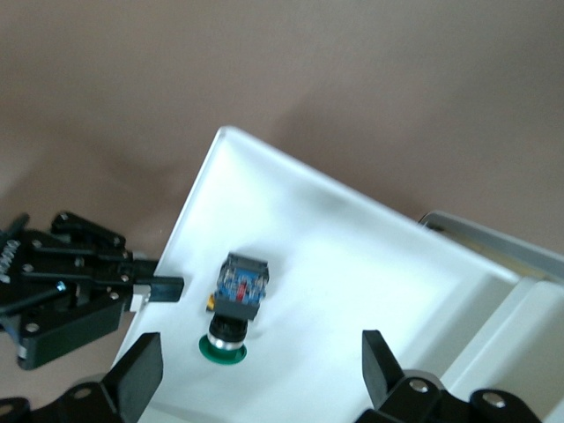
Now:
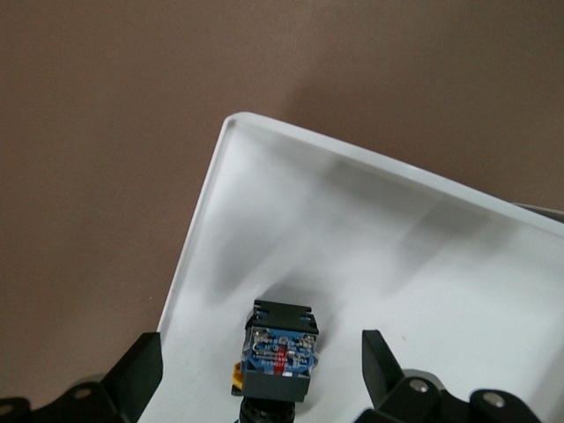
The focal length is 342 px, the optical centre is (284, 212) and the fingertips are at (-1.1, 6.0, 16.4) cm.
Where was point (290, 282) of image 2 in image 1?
[256, 245]
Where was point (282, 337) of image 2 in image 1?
[244, 276]
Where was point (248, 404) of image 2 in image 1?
[216, 319]
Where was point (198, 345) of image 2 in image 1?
[185, 276]
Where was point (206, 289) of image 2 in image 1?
[194, 242]
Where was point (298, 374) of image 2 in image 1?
[251, 302]
